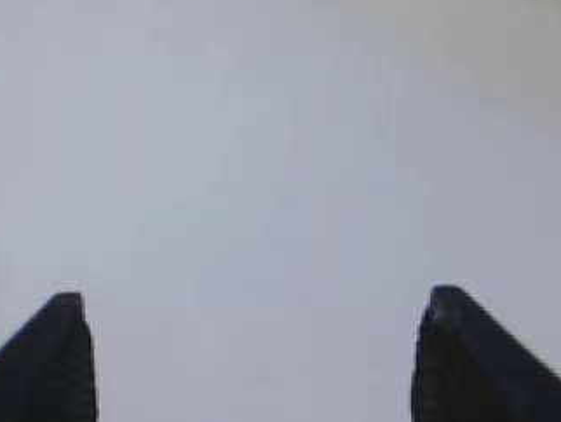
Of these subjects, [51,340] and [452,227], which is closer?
[51,340]

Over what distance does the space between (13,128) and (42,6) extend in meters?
0.085

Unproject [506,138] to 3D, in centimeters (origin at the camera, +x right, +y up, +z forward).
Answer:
(11.3, 3.6, 42.9)

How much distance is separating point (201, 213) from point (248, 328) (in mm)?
60

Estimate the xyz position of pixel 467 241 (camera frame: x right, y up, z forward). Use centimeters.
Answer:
(8.5, -1.3, 39.3)

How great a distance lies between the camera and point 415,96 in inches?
17.30

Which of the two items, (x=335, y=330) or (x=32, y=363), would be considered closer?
(x=32, y=363)

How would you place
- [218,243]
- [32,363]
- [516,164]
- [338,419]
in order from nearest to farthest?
[32,363], [338,419], [218,243], [516,164]

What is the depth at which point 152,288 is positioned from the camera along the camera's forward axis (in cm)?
36.7

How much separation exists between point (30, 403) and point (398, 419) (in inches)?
10.73

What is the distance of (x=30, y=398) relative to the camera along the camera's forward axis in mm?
90

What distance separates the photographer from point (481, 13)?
0.478 meters

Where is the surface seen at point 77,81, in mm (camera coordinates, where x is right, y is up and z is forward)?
(-103, 66, 427)

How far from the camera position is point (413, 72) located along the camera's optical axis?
1.472 ft

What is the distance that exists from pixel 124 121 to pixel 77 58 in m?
0.049

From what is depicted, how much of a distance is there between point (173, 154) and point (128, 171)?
2.3 centimetres

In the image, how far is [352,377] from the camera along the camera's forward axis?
35.3 centimetres

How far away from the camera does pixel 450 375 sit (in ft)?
0.344

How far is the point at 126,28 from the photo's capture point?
44.9 centimetres

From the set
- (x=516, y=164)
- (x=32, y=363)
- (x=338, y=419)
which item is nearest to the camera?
(x=32, y=363)

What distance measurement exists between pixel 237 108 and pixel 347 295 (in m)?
0.113

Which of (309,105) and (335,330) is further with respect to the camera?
(309,105)

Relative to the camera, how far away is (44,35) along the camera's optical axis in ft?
1.450
